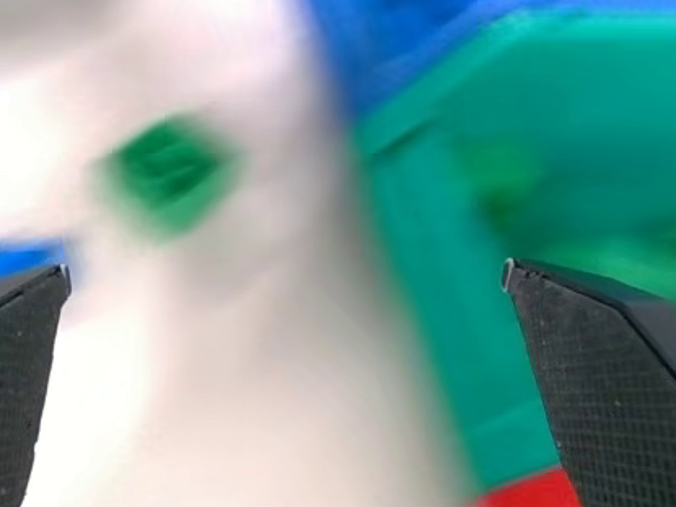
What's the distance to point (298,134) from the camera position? 263 mm from the camera.
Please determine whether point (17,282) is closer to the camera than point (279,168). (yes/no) Yes
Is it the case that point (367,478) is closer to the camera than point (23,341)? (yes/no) No
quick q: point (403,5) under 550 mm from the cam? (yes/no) Yes
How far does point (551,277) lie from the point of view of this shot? That's 97 mm.
